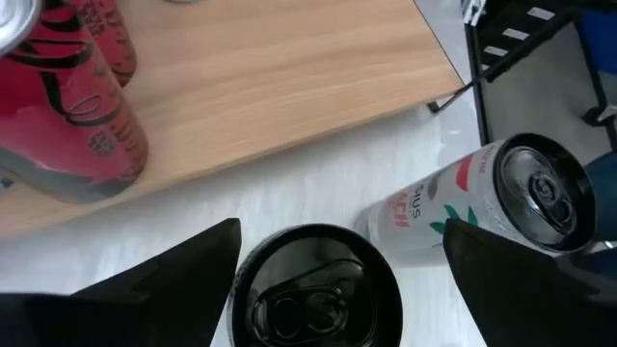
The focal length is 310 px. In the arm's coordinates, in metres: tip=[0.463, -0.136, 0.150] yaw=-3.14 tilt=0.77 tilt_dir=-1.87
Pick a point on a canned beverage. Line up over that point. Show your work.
Canned beverage: pixel (515, 188)
Going straight down, the gripper lands at: (340, 230)
Gap right in the picture ~ 0.078 m
Gap up in the picture ~ 0.021 m
Picture right, in the arm's axes = (cos(yaw), sin(yaw)) = (cos(-3.14), sin(-3.14)) = (-1.000, -0.002)
Picture up, in the arm's axes = (-sin(yaw), cos(yaw)) = (0.002, -1.000)
Move = gap right * picture right + gap up * picture up = 0.078 * (-1.000, -0.002) + 0.021 * (0.002, -1.000) = (-0.078, -0.021) m
New position = tip + move = (0.463, -0.136) + (-0.078, -0.021) = (0.385, -0.157) m
Distance to move = sqrt((-0.078)**2 + (-0.021)**2) = 0.081 m
Lined up before the move (within 0.02 m)? 0.081 >= 0.02, so no
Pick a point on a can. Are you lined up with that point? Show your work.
Can: pixel (73, 144)
Going straight down, the gripper lands at: (340, 230)
Gap right in the picture ~ -0.100 m
Gap up in the picture ~ 0.034 m
Picture right, in the arm's axes = (cos(yaw), sin(yaw)) = (cos(-3.14), sin(-3.14)) = (-1.000, -0.002)
Picture up, in the arm's axes = (-sin(yaw), cos(yaw)) = (0.002, -1.000)
Move = gap right * picture right + gap up * picture up = -0.100 * (-1.000, -0.002) + 0.034 * (0.002, -1.000) = (0.100, -0.034) m
New position = tip + move = (0.463, -0.136) + (0.100, -0.034) = (0.563, -0.170) m
Distance to move = sqrt(0.100**2 + (-0.034)**2) = 0.106 m
Lined up (within 0.02 m)? 0.106 >= 0.02, so no
